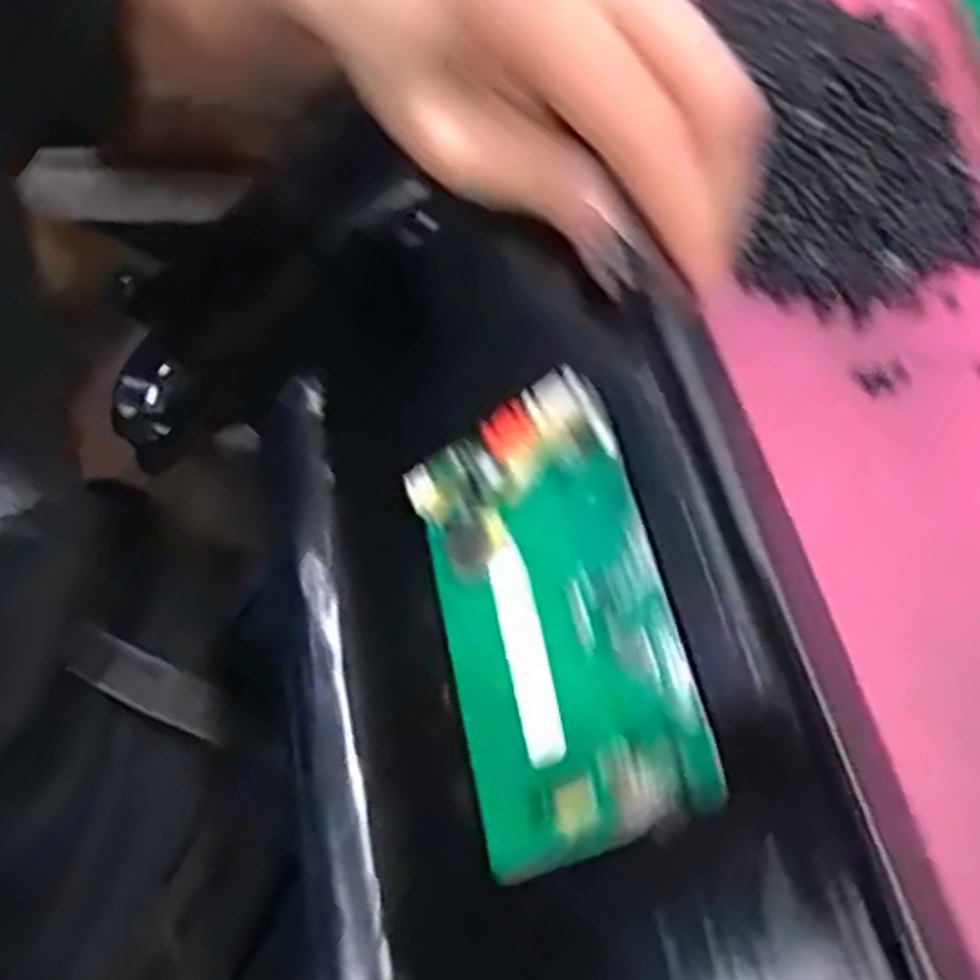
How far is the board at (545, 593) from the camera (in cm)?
25.0
